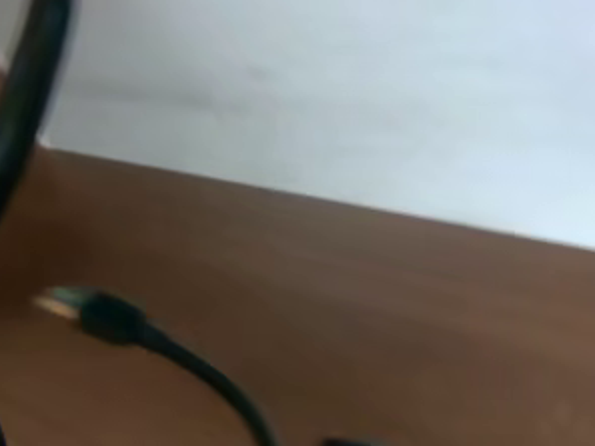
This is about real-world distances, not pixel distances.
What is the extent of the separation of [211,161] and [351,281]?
0.311m

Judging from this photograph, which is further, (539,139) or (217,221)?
(217,221)

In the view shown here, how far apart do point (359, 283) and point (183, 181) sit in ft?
1.184

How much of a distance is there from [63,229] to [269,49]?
40.5 centimetres

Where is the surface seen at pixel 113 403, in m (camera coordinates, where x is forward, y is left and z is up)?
(0.639, 0.178, -0.175)

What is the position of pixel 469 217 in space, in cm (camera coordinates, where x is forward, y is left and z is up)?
(70.9, -19.1, 0.7)

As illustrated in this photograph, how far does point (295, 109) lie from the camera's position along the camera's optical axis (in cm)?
75.6

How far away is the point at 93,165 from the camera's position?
3.428 feet

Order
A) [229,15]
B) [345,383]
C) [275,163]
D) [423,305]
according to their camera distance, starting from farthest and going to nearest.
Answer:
[275,163] > [229,15] > [423,305] > [345,383]

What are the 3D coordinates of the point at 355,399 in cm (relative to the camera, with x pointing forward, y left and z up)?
(57.4, -5.2, -15.6)

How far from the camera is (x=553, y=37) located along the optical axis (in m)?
0.535

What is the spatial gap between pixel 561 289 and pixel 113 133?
2.239ft

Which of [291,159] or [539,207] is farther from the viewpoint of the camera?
[291,159]

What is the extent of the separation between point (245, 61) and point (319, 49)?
0.108 metres

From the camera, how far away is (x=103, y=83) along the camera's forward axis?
929 mm

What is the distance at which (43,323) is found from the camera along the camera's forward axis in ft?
2.499

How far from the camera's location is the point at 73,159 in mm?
1081

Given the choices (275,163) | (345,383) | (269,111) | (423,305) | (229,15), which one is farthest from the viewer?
(275,163)

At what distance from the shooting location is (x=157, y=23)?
79.1cm

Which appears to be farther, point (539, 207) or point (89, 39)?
point (89, 39)

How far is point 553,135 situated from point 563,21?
111mm

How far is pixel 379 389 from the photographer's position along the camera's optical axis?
22.65 inches

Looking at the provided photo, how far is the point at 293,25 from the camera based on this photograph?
680mm
